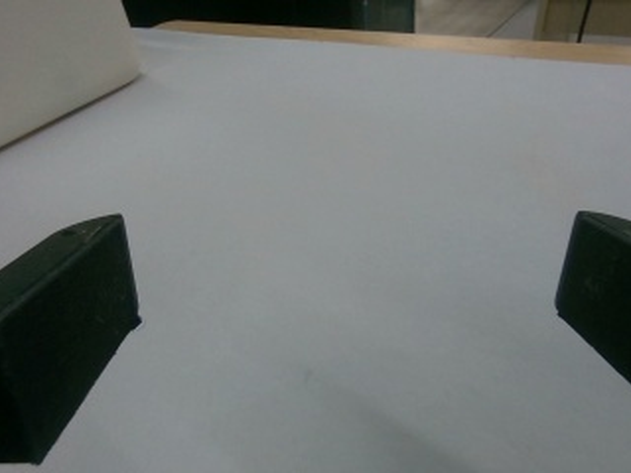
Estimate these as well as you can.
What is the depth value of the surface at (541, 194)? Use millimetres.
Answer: ~228mm
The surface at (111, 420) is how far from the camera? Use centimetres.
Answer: ~16.4cm
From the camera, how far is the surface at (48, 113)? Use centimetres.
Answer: ~38.9cm
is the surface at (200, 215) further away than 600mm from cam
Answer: no
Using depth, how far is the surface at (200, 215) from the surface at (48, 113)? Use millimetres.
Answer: ~240mm
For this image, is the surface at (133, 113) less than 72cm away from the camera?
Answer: yes
